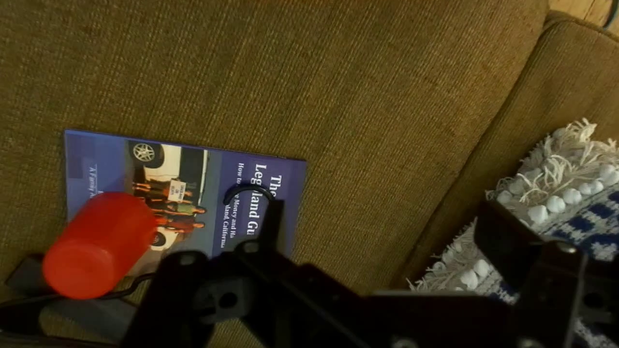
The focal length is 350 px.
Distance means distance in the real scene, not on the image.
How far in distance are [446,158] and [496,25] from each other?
0.484ft

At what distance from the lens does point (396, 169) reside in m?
0.402

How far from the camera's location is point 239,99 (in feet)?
1.149

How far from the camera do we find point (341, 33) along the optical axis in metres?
0.347

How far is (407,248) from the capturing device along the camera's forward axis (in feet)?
1.431

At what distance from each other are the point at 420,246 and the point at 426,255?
0.016 metres

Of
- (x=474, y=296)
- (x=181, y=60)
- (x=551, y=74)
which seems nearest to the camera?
(x=474, y=296)

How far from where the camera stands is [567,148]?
395 millimetres

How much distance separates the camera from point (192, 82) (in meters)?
0.337

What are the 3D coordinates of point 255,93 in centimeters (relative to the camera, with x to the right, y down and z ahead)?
(-5.6, -8.1, 35.1)

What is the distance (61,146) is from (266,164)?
194 mm

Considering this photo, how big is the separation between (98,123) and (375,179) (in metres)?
0.286

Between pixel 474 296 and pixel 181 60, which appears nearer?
pixel 474 296

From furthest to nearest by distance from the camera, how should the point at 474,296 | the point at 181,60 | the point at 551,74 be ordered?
the point at 551,74 → the point at 181,60 → the point at 474,296

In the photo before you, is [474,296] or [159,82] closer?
[474,296]

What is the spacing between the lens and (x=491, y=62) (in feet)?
1.252

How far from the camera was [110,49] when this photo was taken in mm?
319

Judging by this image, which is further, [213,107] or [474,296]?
[213,107]

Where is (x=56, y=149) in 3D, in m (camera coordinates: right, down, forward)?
(-0.243, -0.025, 0.337)

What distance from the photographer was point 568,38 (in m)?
0.390

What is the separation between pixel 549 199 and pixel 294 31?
0.304 m

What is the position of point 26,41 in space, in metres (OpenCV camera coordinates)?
(-0.249, -0.117, 0.309)

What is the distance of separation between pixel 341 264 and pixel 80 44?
1.138ft
